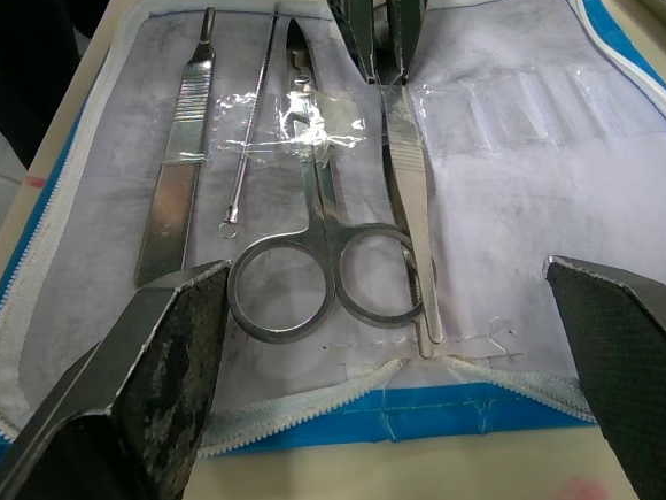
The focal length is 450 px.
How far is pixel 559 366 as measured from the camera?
9.0 cm

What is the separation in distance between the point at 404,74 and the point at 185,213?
0.261ft

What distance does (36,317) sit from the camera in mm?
95

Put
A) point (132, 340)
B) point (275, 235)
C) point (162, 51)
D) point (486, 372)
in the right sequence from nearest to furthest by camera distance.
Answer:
point (132, 340)
point (486, 372)
point (275, 235)
point (162, 51)

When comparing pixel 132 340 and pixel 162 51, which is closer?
pixel 132 340

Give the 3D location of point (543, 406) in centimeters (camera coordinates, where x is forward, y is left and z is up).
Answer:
(8.5, -4.1, -3.0)

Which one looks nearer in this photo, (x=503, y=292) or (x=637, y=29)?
(x=503, y=292)

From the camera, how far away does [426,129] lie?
0.13 metres

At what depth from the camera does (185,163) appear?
123 millimetres

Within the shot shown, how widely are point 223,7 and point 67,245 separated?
0.366 ft

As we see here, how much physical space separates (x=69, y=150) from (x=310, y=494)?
0.12m

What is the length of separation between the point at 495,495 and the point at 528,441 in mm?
12

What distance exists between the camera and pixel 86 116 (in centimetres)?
13.5

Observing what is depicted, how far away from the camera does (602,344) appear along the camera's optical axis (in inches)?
3.09

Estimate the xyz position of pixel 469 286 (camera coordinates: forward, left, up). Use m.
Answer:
(0.100, -0.031, -0.008)

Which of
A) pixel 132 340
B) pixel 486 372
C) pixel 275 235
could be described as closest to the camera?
pixel 132 340

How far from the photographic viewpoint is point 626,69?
13.6 cm

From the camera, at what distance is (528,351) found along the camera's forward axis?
3.62 inches

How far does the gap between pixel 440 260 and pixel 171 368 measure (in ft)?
0.21

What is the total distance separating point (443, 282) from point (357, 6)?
95 millimetres

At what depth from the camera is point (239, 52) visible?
0.496 ft

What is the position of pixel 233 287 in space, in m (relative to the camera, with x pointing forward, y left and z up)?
(0.098, 0.021, -0.008)

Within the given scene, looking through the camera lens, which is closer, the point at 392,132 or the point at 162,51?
the point at 392,132
